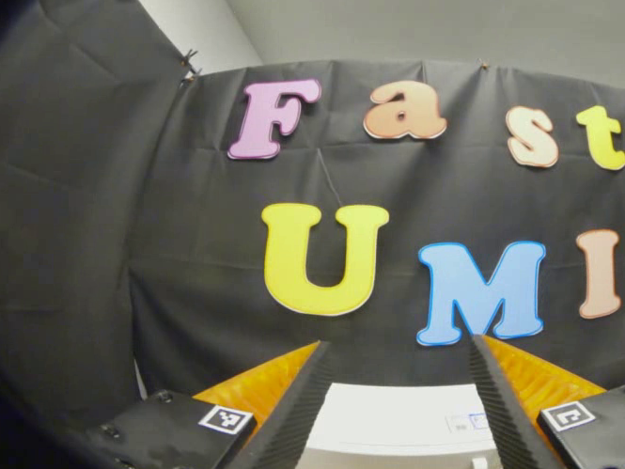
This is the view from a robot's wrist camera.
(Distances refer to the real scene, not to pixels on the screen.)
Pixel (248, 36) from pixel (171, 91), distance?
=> ~180.0cm.
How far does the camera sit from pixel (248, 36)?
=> ~216.4cm.
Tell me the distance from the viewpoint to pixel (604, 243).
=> ~57.8cm.
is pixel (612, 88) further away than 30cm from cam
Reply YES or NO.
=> YES.
